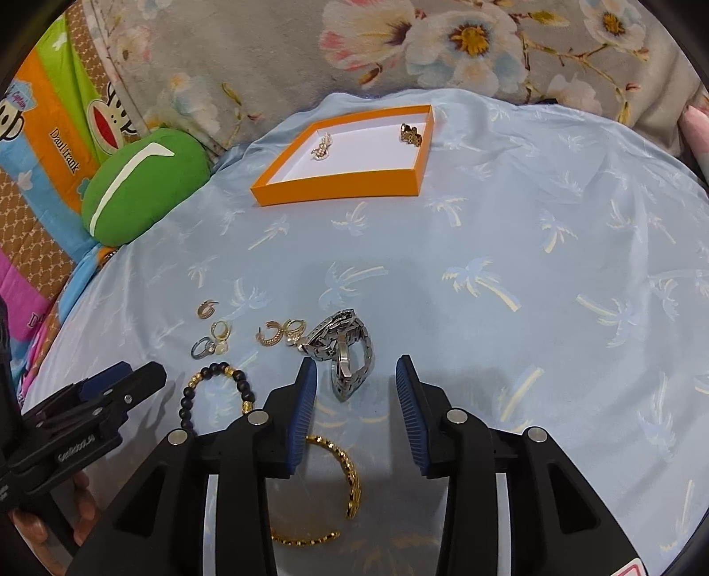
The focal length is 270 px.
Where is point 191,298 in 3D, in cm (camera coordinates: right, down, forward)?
(-15.9, 0.1, 23.1)

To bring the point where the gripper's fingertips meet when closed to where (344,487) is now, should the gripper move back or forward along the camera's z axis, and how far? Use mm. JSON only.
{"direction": "back", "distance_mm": 27}

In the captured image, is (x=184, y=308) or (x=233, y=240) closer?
(x=184, y=308)

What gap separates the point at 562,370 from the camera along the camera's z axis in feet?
0.36

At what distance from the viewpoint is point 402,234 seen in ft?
0.71

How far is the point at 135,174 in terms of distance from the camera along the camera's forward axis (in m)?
0.42

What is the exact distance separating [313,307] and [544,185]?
0.26 m

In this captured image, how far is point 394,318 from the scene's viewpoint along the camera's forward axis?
163mm

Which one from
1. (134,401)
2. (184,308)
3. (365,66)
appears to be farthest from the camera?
(365,66)

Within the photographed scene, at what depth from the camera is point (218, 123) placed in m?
0.48

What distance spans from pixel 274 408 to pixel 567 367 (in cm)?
14.1

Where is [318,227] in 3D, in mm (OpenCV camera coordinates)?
(-36, -67, 253)

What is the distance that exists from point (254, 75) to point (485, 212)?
512 mm

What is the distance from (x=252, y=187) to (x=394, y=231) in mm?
202

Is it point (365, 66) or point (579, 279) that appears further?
point (365, 66)

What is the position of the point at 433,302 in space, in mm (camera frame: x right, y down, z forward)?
(47, 3, 163)

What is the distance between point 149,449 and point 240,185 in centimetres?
39.4

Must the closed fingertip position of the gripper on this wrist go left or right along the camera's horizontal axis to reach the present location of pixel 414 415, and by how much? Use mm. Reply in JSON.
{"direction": "right", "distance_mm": 19}

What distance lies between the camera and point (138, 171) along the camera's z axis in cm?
42.0

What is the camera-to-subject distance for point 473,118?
31.2cm

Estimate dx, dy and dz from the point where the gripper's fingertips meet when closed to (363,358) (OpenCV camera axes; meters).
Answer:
(0.003, -0.003, 0.020)

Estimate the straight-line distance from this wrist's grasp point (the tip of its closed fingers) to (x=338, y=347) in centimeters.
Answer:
2.1

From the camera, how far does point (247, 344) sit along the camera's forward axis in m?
0.17

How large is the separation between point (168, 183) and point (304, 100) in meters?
0.34

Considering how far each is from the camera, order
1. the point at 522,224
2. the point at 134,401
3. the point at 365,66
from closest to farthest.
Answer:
1. the point at 134,401
2. the point at 522,224
3. the point at 365,66

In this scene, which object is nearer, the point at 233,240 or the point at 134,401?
the point at 134,401

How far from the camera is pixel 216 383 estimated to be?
0.16 meters
